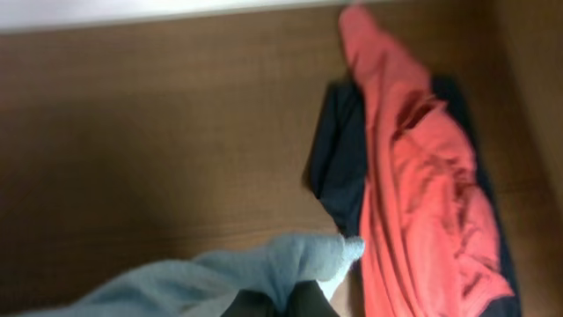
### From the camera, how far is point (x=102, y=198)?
about 460 mm

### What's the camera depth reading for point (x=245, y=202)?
about 472 mm

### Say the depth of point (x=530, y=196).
about 500 mm

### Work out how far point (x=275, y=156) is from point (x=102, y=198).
about 291 mm

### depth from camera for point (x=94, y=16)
about 510 mm

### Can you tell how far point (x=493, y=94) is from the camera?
about 542 mm

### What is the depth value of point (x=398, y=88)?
about 496 mm

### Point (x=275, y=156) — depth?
about 494 mm

